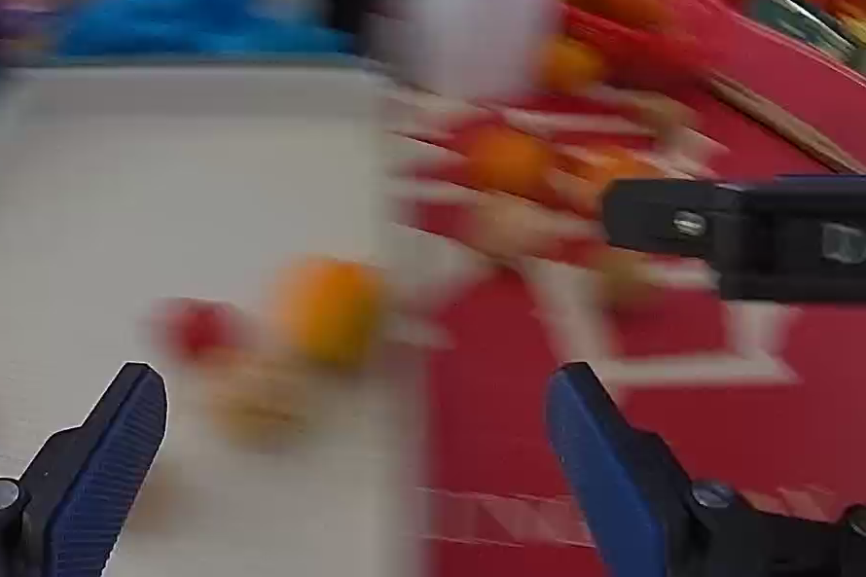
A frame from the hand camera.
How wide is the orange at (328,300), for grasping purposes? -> 0.036 meters
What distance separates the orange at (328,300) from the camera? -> 0.186 meters
